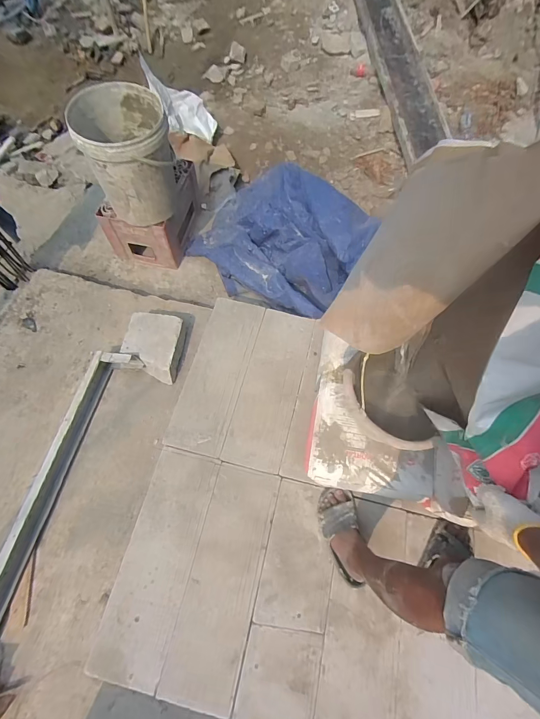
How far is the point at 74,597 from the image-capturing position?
1046 mm

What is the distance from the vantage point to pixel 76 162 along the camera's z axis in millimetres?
2170

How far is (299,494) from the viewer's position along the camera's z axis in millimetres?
1094

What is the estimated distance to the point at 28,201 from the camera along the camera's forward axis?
202.2 centimetres

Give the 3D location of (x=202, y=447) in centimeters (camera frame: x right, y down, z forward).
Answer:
(-22.3, 28.9, 113.9)

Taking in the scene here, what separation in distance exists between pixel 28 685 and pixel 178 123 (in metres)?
2.62

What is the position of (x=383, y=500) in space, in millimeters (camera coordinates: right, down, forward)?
(355, 441, 1086)

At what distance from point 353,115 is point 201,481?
250.2 centimetres

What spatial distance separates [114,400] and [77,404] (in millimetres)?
122

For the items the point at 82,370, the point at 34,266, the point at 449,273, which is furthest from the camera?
the point at 34,266

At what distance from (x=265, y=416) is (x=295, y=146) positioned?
191.2 centimetres

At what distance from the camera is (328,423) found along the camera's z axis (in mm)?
1064

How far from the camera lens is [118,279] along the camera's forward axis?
5.421 feet

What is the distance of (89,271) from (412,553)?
5.767 ft

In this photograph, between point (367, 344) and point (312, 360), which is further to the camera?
point (312, 360)

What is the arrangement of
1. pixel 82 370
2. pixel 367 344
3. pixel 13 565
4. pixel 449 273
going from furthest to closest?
pixel 82 370 > pixel 13 565 > pixel 367 344 > pixel 449 273

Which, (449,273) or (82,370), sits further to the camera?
(82,370)

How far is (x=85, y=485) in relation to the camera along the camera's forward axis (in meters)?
1.18

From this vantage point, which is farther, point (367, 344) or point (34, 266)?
point (34, 266)

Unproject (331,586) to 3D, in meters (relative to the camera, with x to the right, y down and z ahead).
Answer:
(0.174, 0.649, 0.991)

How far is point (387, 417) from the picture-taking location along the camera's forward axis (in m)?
1.02

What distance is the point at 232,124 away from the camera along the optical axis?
91.92 inches

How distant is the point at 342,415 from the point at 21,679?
1.16 m
